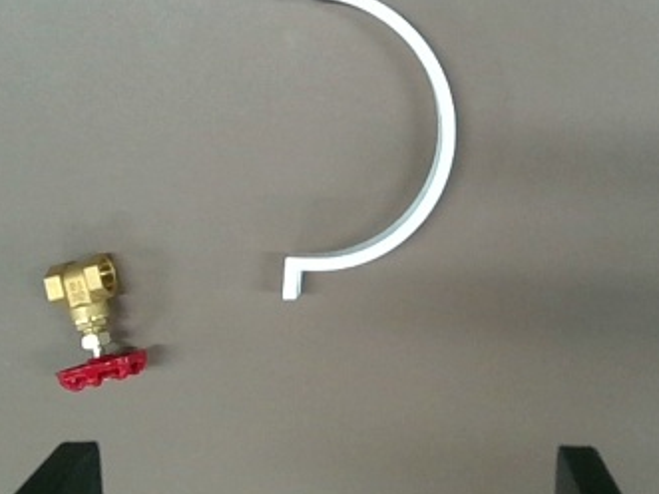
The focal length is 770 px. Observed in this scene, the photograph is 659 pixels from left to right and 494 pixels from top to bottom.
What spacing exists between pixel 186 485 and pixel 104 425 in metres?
0.07

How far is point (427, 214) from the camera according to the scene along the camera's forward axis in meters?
0.44

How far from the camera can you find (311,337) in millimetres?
485

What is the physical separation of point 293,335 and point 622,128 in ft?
0.77

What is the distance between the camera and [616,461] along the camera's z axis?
496 mm

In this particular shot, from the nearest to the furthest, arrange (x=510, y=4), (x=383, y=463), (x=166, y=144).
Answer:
1. (x=510, y=4)
2. (x=166, y=144)
3. (x=383, y=463)

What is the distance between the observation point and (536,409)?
1.605ft

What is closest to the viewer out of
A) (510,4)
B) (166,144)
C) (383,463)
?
(510,4)

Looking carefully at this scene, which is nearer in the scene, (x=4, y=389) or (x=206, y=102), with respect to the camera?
(x=206, y=102)

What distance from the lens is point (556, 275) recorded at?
0.47m

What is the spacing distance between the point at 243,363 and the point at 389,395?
0.306 feet

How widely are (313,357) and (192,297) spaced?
3.28 inches

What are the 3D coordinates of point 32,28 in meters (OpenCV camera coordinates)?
(-0.170, -0.125, 0.445)

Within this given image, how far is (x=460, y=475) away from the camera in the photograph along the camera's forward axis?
50.3 cm

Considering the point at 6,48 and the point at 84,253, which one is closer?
the point at 6,48

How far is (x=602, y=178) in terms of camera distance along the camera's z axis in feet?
1.47

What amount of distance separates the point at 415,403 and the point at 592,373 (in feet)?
0.37

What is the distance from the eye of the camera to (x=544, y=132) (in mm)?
443

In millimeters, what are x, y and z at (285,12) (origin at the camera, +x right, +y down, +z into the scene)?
(-25, -134, 434)

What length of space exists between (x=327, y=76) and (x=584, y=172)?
162 mm

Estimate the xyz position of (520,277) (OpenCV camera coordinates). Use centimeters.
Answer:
(11.7, 1.8, 46.7)

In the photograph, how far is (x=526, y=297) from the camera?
0.47m
